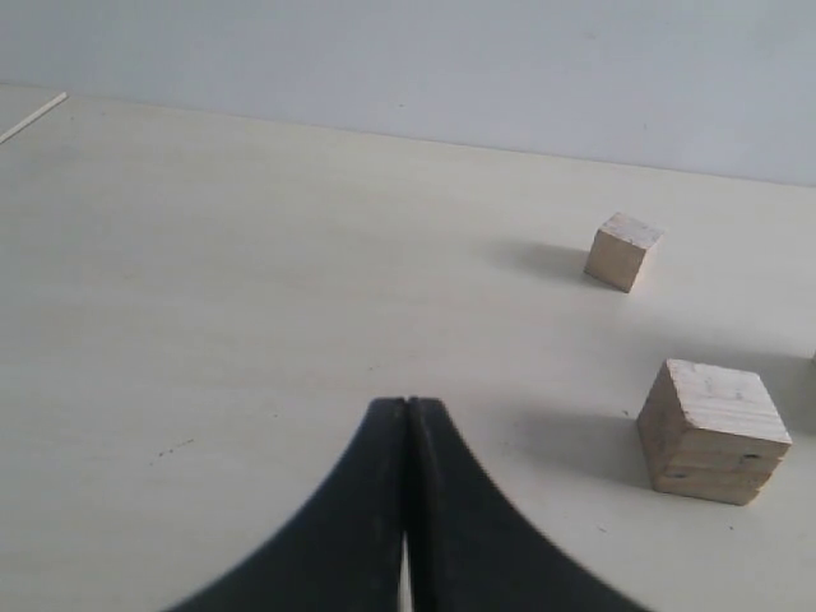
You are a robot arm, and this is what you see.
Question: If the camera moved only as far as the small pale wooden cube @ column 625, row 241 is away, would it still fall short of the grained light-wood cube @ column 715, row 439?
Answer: no

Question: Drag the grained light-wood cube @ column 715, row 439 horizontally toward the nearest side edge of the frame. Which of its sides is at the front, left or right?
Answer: right

